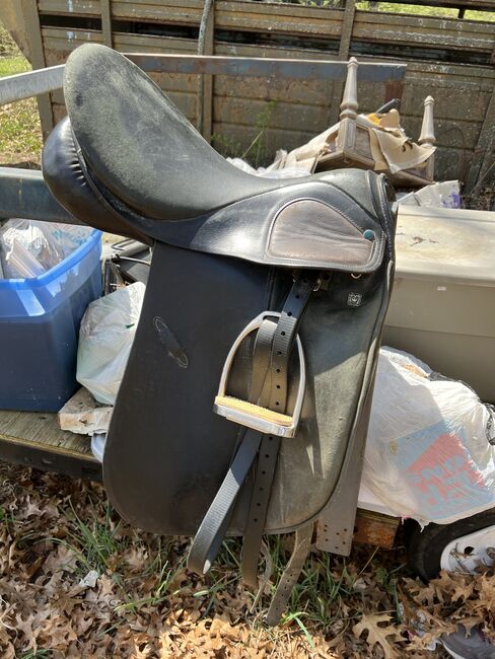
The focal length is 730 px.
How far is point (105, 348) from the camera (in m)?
1.405
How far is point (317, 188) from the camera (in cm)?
92.0
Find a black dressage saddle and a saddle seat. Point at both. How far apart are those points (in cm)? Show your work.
Black dressage saddle: at (229, 324), depth ≈ 92.3 cm
Saddle seat: at (192, 180), depth ≈ 95.5 cm
Gap across the image ≈ 19.5 cm
Depth gap = 95.5 − 92.3 = 3.2 cm
Straight-line distance = √(gap across the image² + depth gap²) = √(19.5² + 3.2²) = 19.8 cm
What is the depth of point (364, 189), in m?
0.915
